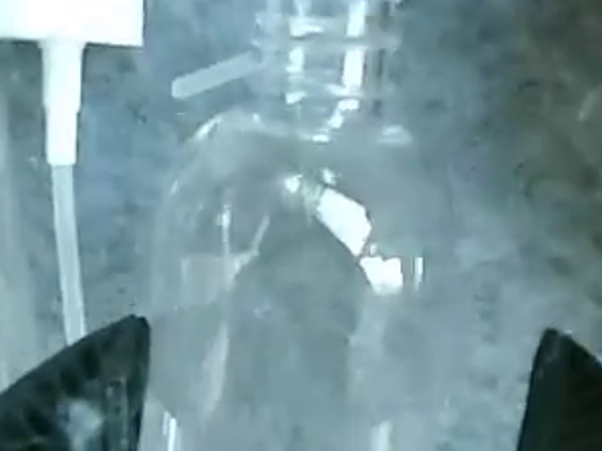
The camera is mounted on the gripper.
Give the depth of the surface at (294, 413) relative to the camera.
14.9 centimetres
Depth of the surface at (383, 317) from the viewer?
14.7 centimetres
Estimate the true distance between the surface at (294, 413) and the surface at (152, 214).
4.0 centimetres
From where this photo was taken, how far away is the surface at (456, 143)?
14.1 centimetres
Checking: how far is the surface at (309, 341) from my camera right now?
14.6 centimetres
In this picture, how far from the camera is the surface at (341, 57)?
13.7 centimetres
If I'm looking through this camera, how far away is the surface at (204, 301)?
14.4 centimetres
